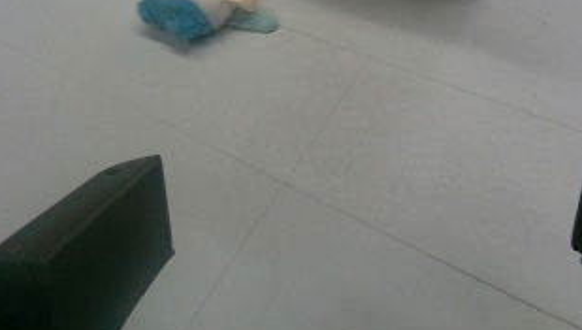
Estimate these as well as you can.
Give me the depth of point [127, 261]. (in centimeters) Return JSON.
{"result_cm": 7.7}

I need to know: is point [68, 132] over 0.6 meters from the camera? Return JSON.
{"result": false}

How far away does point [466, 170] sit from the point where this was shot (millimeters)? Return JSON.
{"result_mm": 191}

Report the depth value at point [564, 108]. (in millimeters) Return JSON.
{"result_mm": 198}

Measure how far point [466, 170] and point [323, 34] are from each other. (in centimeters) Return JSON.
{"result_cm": 12.0}

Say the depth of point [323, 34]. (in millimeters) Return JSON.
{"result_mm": 249}

